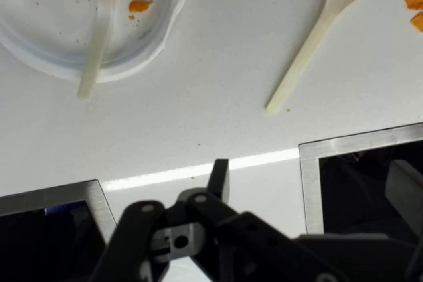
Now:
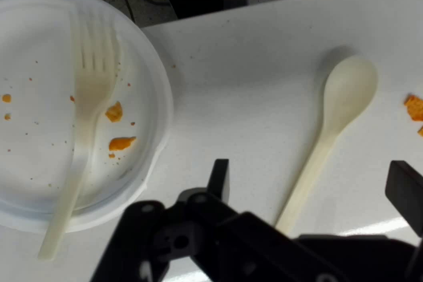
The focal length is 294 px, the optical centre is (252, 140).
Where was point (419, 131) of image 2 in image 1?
[411, 20]
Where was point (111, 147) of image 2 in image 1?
[130, 9]
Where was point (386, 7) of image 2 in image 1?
out of view
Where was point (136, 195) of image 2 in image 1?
[155, 54]
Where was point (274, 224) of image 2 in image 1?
[271, 95]
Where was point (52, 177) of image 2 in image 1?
[79, 33]
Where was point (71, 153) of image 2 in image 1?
[94, 12]
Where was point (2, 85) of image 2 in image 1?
out of view
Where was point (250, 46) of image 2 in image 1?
out of view
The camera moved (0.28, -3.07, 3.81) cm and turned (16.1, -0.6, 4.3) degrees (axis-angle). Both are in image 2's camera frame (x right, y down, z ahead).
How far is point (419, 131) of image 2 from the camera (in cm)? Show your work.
Match in image 1: (411, 20)
Lens distortion: small
With the camera's turn undone = (411, 20) rotated by (-16.1, 0.6, -4.3) degrees = (397, 98)
Parallax in y = 98 - 131 = -33 px
Pixels from centre = 98 - 140 = -42 px
Depth = (focal length * move down - pixels from centre * move ahead) / parallax = (294 * (-3.07) - (-42) * 3.81) / (-33) = (-902.58 - (-160.02)) / (-33) = -742.56 / (-33) = 22.5 cm
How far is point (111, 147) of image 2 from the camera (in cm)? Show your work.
Match in image 1: (130, 9)
Lens distortion: small
With the camera's turn undone = (130, 9) rotated by (-16.1, 0.6, -4.3) degrees = (137, 108)
Parallax in y = 108 - 147 = -39 px
Pixels from centre = 108 - 140 = -32 px
Depth = (focal length * move down - pixels from centre * move ahead) / parallax = (294 * (-3.07) - (-32) * 3.81) / (-39) = (-902.58 - (-121.92)) / (-39) = -780.66 / (-39) = 20.0 cm
